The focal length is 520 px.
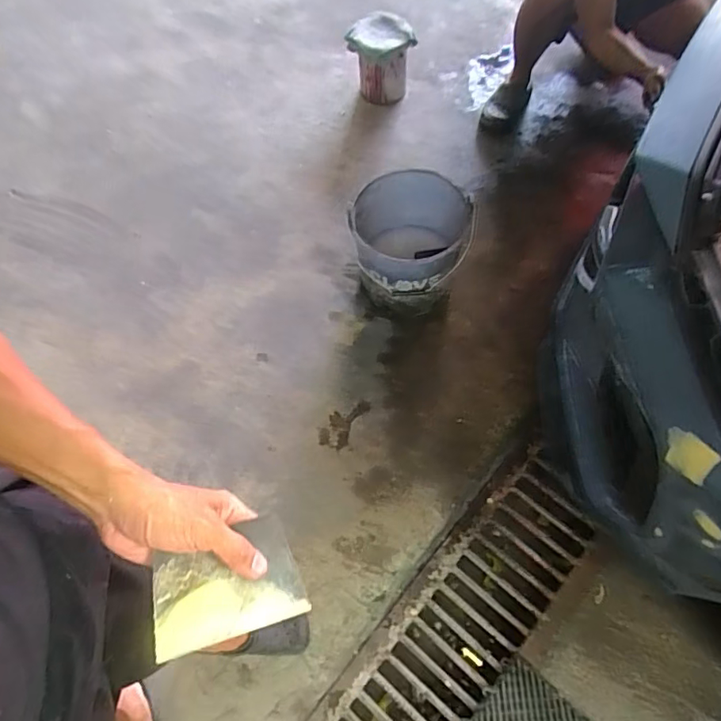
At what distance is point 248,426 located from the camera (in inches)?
54.80

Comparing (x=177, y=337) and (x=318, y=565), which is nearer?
(x=318, y=565)

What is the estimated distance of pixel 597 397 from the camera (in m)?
1.107

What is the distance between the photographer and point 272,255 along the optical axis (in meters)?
1.628

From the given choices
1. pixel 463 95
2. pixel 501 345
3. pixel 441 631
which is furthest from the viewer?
pixel 463 95

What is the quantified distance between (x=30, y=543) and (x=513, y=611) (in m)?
1.113

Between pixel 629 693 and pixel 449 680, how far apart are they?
1.261 ft

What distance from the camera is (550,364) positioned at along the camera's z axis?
135.4 centimetres

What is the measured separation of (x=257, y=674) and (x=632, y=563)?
34.63 inches

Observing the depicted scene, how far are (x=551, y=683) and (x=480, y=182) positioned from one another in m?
1.465

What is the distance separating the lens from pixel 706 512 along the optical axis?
741mm

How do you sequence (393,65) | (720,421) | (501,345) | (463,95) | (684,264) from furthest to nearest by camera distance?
(463,95), (393,65), (501,345), (684,264), (720,421)

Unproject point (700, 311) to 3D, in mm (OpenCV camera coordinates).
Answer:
(498, -71, 756)

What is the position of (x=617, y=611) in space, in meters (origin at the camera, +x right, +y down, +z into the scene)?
(0.586, 0.572, 1.177)

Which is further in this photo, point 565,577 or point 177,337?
point 177,337

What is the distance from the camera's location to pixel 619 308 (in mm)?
878

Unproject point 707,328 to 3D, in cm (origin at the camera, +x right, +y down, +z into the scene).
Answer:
(50.1, -4.6, 74.6)

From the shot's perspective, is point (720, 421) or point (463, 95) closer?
point (720, 421)

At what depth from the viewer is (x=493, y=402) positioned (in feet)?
4.661

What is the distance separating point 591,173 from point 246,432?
1404mm

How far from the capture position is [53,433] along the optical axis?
38.4 cm

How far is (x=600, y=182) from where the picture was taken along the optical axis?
5.581 ft

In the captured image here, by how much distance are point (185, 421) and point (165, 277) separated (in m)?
0.516
